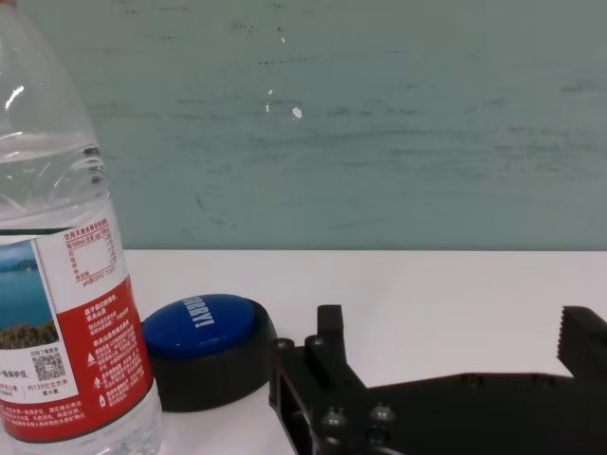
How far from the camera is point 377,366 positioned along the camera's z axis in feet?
1.092

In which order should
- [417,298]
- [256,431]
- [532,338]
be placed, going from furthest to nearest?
[417,298], [532,338], [256,431]

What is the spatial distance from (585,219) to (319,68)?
24.2 centimetres

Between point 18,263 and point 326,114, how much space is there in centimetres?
31.5

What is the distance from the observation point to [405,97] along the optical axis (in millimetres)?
457

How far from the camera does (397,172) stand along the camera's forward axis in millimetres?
479

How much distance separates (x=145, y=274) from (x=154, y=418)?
0.260 metres

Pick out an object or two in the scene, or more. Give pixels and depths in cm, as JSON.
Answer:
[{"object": "bottle", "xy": [66, 295], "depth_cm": 21.9}, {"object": "button", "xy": [207, 344], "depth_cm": 30.3}]

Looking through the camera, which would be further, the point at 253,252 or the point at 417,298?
the point at 253,252

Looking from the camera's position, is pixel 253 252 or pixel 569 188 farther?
pixel 253 252

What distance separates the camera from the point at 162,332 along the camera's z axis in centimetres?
31.6

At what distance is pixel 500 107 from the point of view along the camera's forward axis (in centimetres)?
44.1

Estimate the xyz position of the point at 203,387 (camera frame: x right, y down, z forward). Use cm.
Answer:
(-5.7, 8.0, 30.3)

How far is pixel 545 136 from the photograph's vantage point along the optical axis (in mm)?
439

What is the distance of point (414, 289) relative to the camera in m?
0.423

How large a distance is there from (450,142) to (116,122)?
0.992 ft

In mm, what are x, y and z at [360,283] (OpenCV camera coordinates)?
(38, 38, 442)

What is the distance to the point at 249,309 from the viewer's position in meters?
0.338
